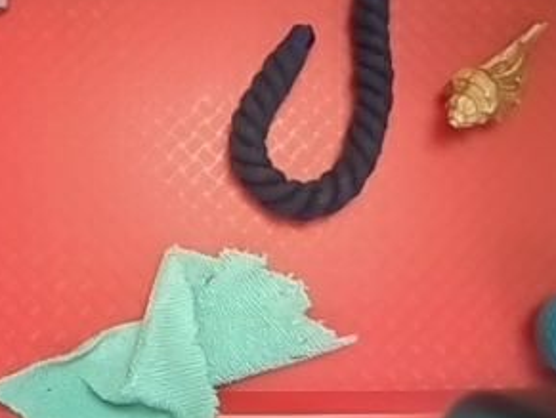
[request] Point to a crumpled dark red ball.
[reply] I can't answer that: there isn't a crumpled dark red ball in the photo.
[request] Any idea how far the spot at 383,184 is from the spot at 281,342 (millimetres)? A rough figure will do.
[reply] My estimate is 92 mm.
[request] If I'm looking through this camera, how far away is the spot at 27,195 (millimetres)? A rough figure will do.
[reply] Around 295 mm.
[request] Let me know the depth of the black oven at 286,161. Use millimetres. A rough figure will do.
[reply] There isn't a black oven in this view.
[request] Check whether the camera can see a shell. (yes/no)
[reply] Yes.
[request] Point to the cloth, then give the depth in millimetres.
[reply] 165,359, 275 mm
